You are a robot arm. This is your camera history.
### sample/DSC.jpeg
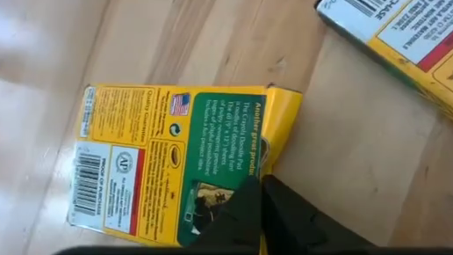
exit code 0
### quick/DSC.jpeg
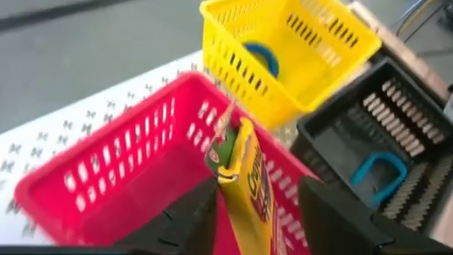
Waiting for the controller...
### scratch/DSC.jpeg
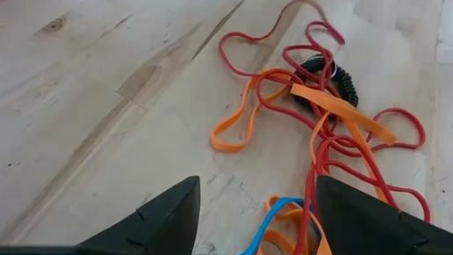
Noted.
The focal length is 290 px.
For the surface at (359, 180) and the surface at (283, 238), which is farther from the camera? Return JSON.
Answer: {"answer": "surface at (359, 180)"}
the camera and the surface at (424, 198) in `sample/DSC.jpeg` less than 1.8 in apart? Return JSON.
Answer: {"answer": false}
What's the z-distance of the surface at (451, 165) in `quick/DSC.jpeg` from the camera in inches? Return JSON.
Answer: {"answer_in": 9.5}
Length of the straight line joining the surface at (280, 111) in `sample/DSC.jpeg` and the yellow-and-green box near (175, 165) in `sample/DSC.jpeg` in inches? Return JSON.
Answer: {"answer_in": 1.9}
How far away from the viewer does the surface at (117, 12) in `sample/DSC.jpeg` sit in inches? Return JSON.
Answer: {"answer_in": 6.8}
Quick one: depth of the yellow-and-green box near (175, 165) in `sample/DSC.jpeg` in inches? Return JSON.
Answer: {"answer_in": 4.6}
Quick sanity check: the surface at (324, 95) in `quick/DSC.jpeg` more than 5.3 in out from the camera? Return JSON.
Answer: {"answer": true}
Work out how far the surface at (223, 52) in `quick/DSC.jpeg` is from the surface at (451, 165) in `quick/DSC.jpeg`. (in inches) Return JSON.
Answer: {"answer_in": 8.7}
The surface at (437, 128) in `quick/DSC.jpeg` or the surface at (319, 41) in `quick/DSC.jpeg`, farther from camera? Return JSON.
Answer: {"answer": "surface at (319, 41) in `quick/DSC.jpeg`"}
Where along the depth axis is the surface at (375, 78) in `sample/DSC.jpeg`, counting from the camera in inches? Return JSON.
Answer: {"answer_in": 3.8}
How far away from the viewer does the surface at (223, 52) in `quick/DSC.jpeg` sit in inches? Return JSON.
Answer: {"answer_in": 8.9}
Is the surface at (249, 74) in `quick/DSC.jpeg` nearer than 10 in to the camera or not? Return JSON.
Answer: {"answer": true}
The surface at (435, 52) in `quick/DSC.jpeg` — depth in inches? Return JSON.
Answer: {"answer_in": 95.4}
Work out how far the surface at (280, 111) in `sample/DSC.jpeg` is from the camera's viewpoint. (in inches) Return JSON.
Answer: {"answer_in": 4.1}
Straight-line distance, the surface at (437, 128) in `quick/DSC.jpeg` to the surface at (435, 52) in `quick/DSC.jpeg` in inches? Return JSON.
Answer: {"answer_in": 109.0}
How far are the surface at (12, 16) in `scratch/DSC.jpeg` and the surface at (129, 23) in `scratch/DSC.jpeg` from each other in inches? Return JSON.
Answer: {"answer_in": 2.7}
